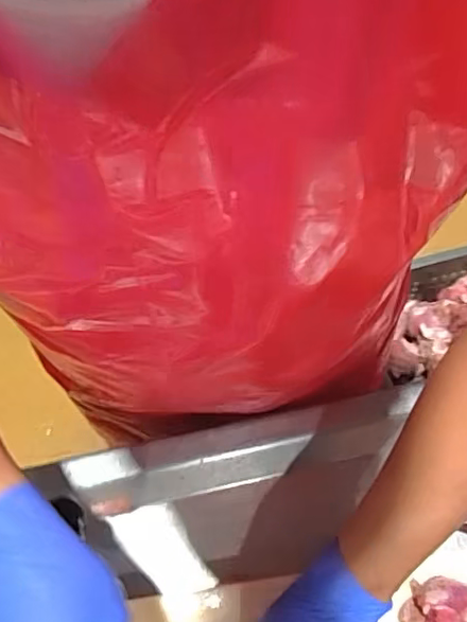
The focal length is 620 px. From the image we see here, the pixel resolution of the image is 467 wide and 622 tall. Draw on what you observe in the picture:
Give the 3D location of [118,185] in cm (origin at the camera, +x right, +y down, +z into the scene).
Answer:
(-3.8, -4.1, 21.8)

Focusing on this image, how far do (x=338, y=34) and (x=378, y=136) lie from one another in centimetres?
3.5

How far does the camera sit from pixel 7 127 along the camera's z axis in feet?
0.655

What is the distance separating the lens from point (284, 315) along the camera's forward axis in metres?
0.306

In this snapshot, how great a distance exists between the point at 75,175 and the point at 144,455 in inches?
13.15

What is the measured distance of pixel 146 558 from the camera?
1.618 feet

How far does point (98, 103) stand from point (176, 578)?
1.289 ft

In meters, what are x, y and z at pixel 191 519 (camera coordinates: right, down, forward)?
(-0.033, 0.174, 0.496)

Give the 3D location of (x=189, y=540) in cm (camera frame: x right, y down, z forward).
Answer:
(-3.4, 18.9, 48.8)

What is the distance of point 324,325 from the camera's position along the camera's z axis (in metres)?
0.326

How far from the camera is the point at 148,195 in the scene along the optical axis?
225 millimetres

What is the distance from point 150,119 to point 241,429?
363mm

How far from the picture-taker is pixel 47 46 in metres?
0.180

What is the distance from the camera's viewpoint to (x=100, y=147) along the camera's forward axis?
0.203 m

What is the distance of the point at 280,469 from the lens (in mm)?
508

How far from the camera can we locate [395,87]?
0.196 meters

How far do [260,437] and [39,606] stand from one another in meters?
0.240
